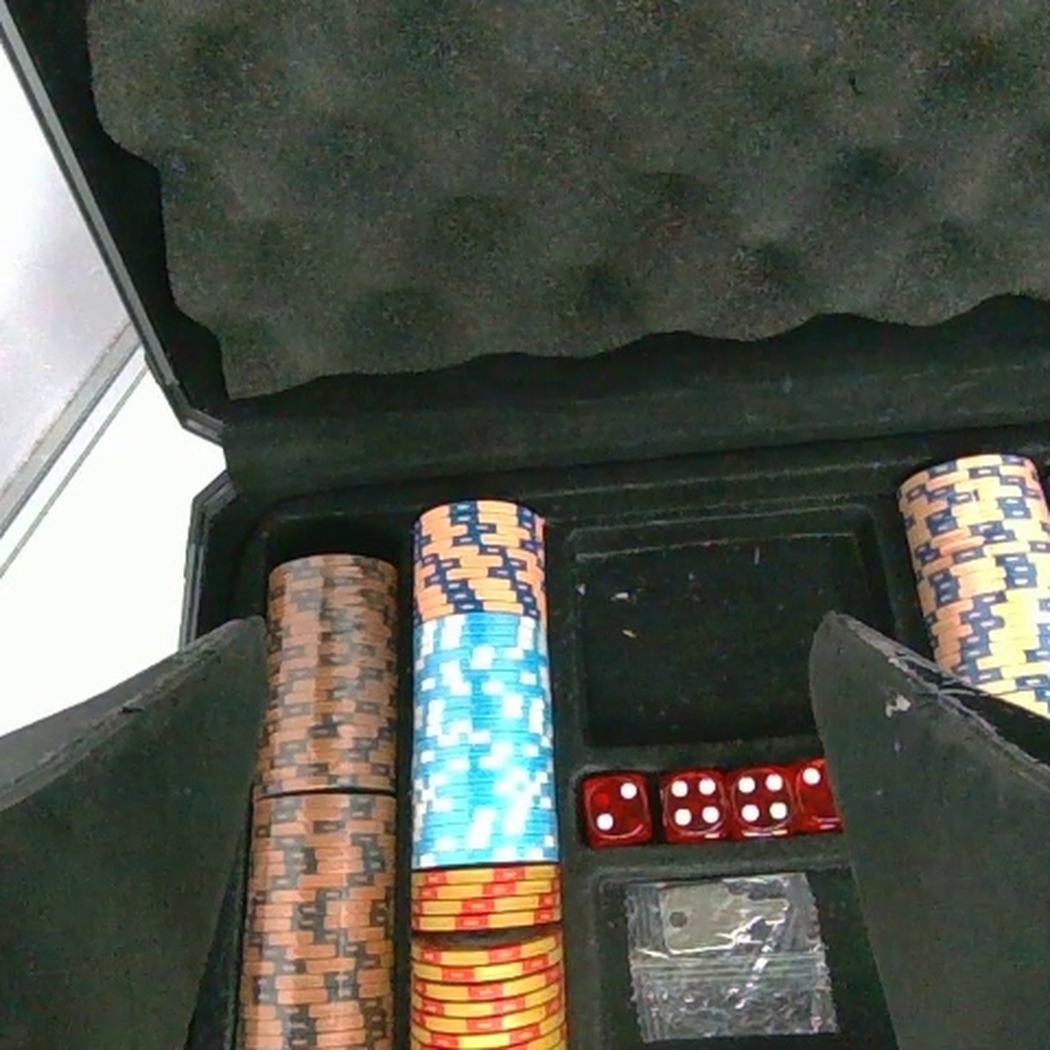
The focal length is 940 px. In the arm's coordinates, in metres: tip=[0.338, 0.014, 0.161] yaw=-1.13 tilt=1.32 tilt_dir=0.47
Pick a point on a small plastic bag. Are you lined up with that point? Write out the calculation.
Small plastic bag: pixel (727, 957)
Where the gripper would land, going straight down: (587, 792)
Error right in the picture ~ 0.036 m
Error up in the picture ~ -0.043 m
Picture right, in the arm's axes = (cos(yaw), sin(yaw)) = (cos(-1.13), sin(-1.13)) = (0.427, -0.904)
Picture up, in the arm's axes = (-sin(yaw), cos(yaw)) = (0.904, 0.427)
Move = error right * picture right + error up * picture up = 0.036 * (0.427, -0.904) + (-0.043) * (0.904, 0.427) = (-0.024, -0.051) m
New position = tip + move = (0.338, 0.014) + (-0.024, -0.051) = (0.314, -0.037) m
Distance to move = sqrt((-0.024)**2 + (-0.051)**2) = 0.056 m
Lined up (within 0.02 m)? 0.056 >= 0.02, so no
